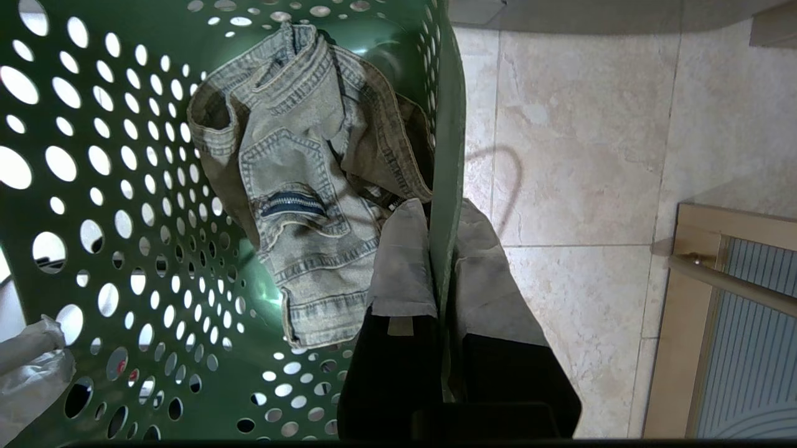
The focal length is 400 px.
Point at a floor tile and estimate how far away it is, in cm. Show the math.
Location: (585, 84)
Edges: (580, 244), (589, 36)
Span in the image = √((589 - 580)² + (244 - 36)²) = 208 px
Actual span ≈ 39.9 cm
Distance = focal length · actual span / span in the image = 400 · 39.9 / 208 = 76.7 cm
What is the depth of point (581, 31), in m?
0.715
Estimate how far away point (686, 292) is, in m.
0.793
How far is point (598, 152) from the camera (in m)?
0.771
